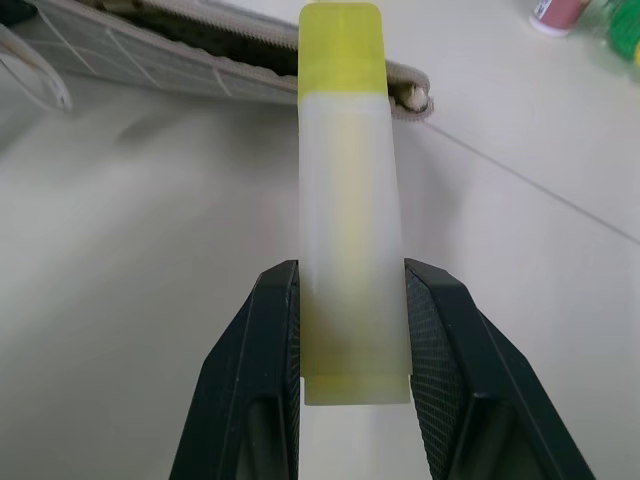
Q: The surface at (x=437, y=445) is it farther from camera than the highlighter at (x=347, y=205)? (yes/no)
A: no
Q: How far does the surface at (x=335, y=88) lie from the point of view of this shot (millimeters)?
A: 101 millimeters
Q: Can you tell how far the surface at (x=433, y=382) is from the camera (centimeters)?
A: 6.9 centimeters
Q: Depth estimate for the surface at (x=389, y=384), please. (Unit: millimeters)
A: 81 millimeters
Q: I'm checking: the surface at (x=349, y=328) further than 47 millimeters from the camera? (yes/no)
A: yes
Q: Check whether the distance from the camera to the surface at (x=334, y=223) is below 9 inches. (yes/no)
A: yes
